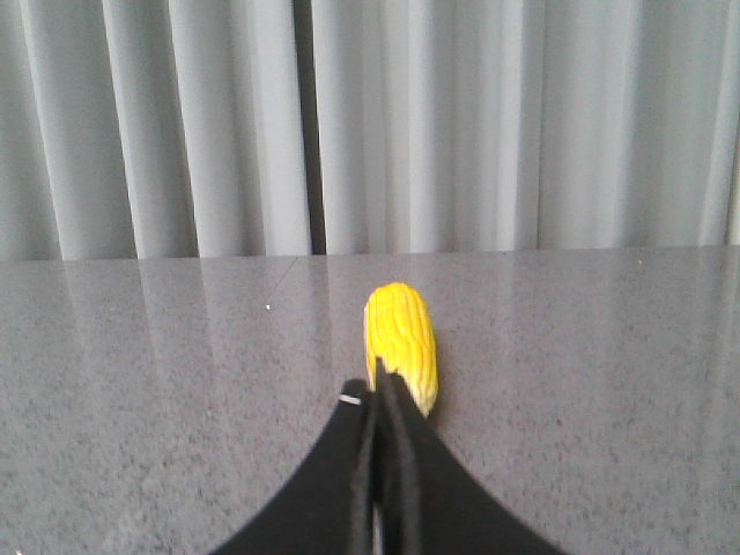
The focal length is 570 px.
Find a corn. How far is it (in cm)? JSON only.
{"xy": [399, 332], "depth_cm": 38.1}
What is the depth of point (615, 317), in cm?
50.7
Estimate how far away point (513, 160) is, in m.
0.71
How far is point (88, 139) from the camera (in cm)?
76.1
